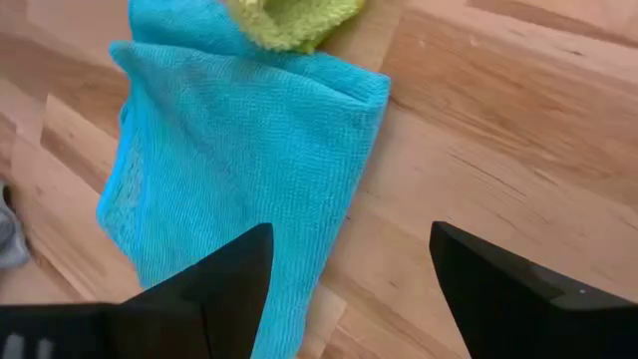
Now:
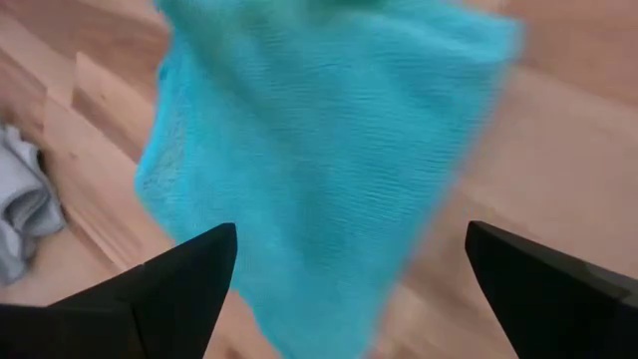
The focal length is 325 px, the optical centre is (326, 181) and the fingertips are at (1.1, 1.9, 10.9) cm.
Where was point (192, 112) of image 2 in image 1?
[148, 147]
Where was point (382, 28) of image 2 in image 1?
[290, 81]
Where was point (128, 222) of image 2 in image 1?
[91, 250]
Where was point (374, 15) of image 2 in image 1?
[287, 69]
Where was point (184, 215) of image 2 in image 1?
[143, 239]
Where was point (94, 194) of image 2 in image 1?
[59, 225]
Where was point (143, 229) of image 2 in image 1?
[105, 256]
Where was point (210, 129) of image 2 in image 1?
[163, 161]
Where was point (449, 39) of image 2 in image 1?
[338, 90]
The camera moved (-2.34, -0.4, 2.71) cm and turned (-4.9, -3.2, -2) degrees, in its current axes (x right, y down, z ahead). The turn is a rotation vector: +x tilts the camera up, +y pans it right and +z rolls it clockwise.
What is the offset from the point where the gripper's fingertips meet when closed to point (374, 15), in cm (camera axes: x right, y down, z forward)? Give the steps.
In image 1: (287, 69)
Lens distortion: small
Without the rotation = (287, 69) rotated by (4.9, 3.2, 2) degrees = (309, 36)
Disparity in x = 309 - 374 = -65 px
Pixels from centre = 309 - 326 = -17 px
Depth = (focal length * move right - pixels from centre * move ahead) / disparity = (325 * (-2.34) - (-17) * 2.71) / (-65) = (-760.5 - (-46.07)) / (-65) = -714.43 / (-65) = 11.0 cm
Right of the camera = (x - centre x) * depth / focal length = (374 - 326) * 11.0 / 325 = 1.6 cm
Down from the camera = (y - centre y) * depth / focal length = (15 - 181) * 11.0 / 325 = -5.6 cm
From the fingertips = (right, down, depth) - fingertips = (1.6, -5.6, 11.0) - (1.1, 1.9, 10.9) = (0.5, -7.5, 0.1) cm
Would closing now pinch that exact spot? no
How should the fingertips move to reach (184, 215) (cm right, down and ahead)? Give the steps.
In image 1: (143, 239)
Lens distortion: small, but the point shifts too little to triangulate reliably
Estimated depth ≈ 18.5 cm
Right of the camera = (x - centre x) * depth / focal length = (184 - 326) * 18.5 / 325 = -8.1 cm
Down from the camera = (y - centre y) * depth / focal length = (215 - 181) * 18.5 / 325 = 1.9 cm
From the fingertips = (right, down, depth) - fingertips = (-8.1, 1.9, 18.5) - (1.1, 1.9, 10.9) = (-9.2, 0.0, 7.6) cm
Would closing now pinch that exact spot? no
